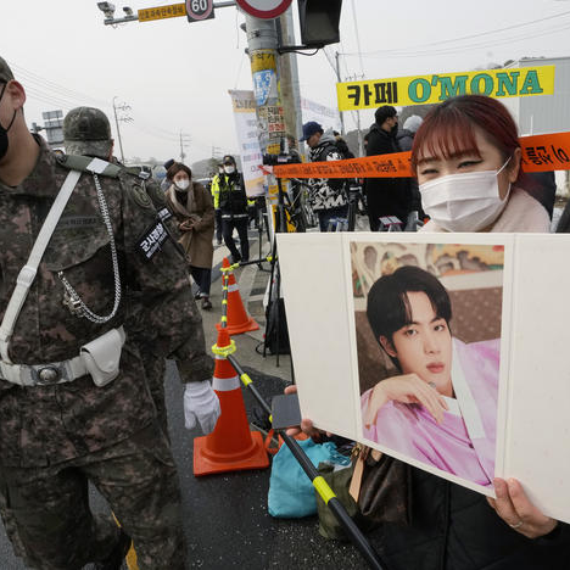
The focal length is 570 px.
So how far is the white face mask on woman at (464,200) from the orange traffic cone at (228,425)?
62.1 in
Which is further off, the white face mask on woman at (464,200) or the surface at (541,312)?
the white face mask on woman at (464,200)
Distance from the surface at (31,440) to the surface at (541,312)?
47.6 in
